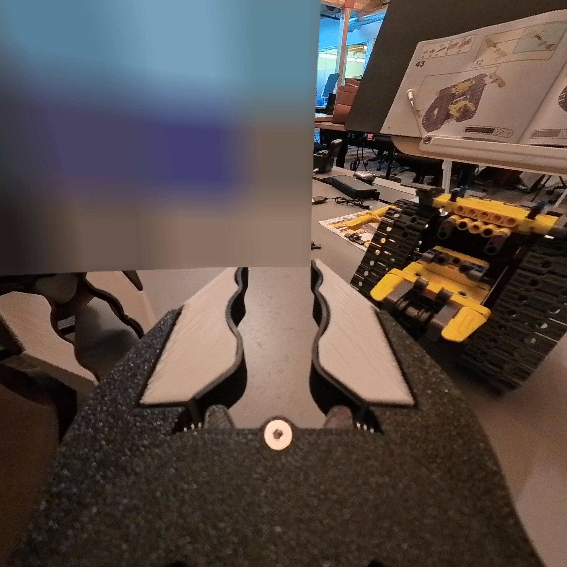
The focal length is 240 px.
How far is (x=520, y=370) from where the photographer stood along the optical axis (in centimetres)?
16.8

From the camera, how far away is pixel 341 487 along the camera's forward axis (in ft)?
0.146

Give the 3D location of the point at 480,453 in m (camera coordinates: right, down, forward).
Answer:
(0.044, 0.038, 0.053)

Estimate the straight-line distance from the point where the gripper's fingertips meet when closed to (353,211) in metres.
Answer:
0.404

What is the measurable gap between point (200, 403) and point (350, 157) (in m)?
4.834

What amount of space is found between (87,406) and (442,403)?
0.092 metres

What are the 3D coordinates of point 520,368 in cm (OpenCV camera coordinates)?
(16.7, 6.0, 16.8)

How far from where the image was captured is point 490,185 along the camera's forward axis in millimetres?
3205

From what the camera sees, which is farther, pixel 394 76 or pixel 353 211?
pixel 353 211

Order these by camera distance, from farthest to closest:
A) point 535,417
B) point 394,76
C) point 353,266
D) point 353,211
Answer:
point 353,211 > point 394,76 > point 353,266 > point 535,417

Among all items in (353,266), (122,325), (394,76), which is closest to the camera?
(122,325)

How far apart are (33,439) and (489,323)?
326mm

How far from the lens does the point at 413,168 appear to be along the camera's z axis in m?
2.145

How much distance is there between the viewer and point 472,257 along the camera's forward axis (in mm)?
181

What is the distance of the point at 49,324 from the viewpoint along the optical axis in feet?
0.538

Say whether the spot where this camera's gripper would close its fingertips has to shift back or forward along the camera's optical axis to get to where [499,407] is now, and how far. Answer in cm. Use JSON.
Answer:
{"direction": "forward", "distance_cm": 2.9}

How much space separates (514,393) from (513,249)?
11.6cm

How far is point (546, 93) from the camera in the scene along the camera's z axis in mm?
268

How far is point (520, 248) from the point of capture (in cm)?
16.8

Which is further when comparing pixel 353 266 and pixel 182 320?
pixel 353 266

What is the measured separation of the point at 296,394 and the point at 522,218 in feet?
0.665

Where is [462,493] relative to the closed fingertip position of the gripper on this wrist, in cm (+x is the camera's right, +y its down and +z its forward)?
(3.5, 5.5, -10.6)

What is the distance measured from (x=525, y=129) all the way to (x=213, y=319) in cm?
41.5

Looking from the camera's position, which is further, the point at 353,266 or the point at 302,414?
the point at 353,266

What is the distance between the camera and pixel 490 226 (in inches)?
6.72

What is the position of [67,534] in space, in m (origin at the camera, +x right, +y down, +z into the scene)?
(-0.037, 0.043, 0.041)

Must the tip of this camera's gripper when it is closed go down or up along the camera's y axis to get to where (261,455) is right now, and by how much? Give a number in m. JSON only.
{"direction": "down", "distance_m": 0.050}
